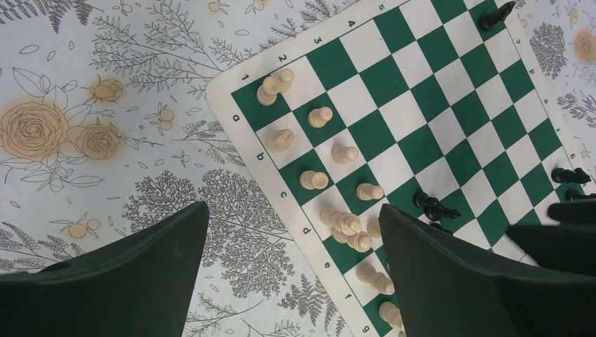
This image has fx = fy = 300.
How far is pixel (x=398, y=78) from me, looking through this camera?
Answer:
It's roughly 28.7 centimeters from the lens.
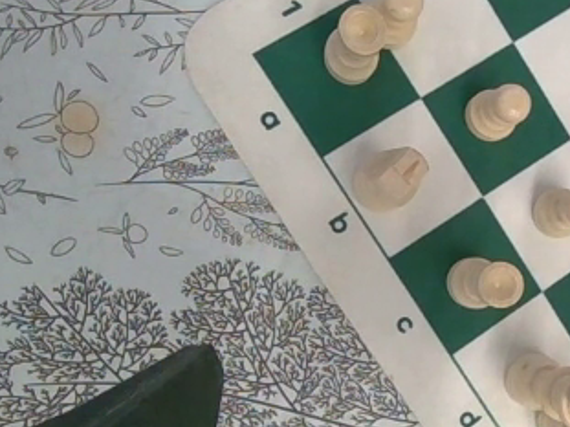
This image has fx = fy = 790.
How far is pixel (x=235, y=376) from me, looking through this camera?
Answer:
It's roughly 24.3 centimeters from the lens.
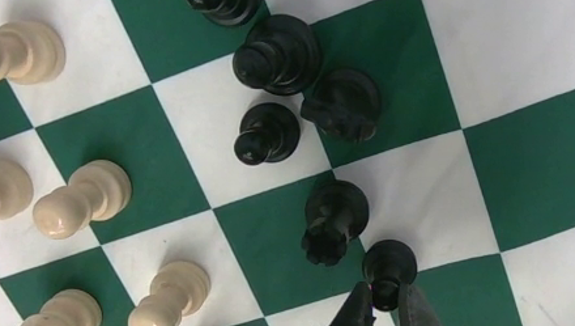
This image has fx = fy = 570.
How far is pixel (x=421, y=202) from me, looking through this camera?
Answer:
It's roughly 15.3 centimeters from the lens.
